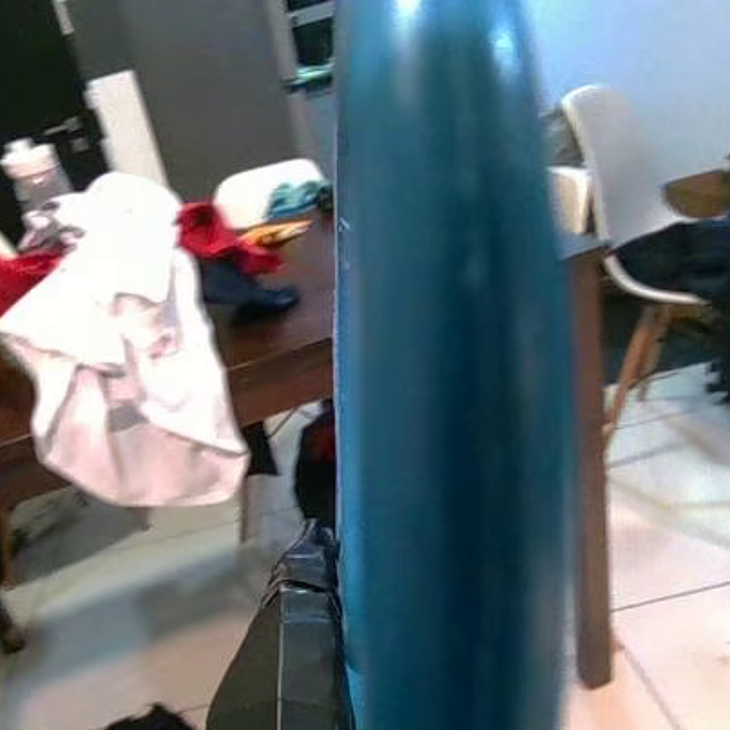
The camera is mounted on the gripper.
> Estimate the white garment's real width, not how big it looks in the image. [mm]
around 184mm
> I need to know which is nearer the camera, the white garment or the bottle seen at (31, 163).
the white garment
